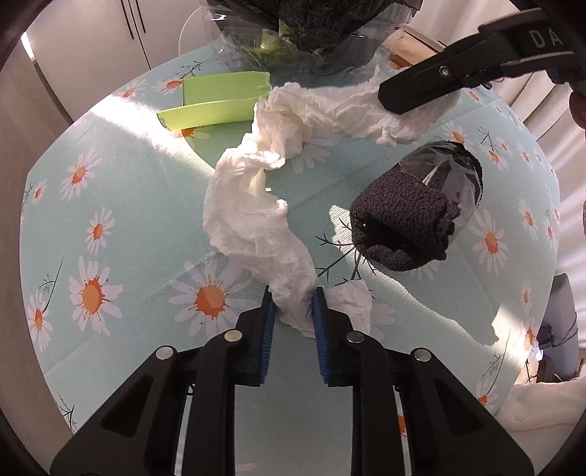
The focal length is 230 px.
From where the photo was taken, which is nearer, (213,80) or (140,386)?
(140,386)

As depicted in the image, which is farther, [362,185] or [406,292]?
[362,185]

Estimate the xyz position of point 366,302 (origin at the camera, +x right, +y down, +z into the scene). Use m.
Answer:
(0.044, 0.038, 0.124)

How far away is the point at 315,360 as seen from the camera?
0.119 metres

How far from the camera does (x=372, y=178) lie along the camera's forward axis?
16.1 centimetres

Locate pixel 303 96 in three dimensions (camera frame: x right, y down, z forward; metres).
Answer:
(0.006, -0.081, 0.111)

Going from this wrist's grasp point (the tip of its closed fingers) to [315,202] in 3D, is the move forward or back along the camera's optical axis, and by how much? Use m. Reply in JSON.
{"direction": "forward", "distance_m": 0.021}

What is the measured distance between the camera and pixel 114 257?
12.8 cm

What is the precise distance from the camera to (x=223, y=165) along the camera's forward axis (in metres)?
0.117

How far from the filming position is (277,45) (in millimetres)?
136

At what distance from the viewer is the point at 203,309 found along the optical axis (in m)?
0.123

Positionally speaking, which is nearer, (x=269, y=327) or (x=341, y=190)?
(x=269, y=327)

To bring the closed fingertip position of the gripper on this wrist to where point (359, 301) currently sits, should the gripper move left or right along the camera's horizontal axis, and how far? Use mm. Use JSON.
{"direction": "right", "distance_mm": 39}

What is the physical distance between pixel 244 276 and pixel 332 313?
0.060 m

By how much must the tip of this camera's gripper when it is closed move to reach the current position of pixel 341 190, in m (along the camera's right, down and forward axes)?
(0.035, -0.069, 0.025)

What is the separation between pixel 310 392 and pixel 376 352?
0.236ft

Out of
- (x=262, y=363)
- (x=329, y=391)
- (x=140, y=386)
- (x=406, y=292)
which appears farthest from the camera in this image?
(x=406, y=292)

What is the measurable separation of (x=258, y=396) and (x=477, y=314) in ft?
0.583

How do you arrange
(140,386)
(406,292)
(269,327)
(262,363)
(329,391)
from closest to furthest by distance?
(140,386), (262,363), (269,327), (329,391), (406,292)

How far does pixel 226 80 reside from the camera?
0.154 m

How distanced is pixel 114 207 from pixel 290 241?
14.7cm

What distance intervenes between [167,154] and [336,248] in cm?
15.3

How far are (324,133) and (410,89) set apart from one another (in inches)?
2.27

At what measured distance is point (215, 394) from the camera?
0.049m

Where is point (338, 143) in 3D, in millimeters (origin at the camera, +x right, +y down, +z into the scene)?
(37, -77, 170)

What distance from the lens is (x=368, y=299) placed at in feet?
0.412

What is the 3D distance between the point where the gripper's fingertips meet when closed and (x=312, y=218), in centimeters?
5.2
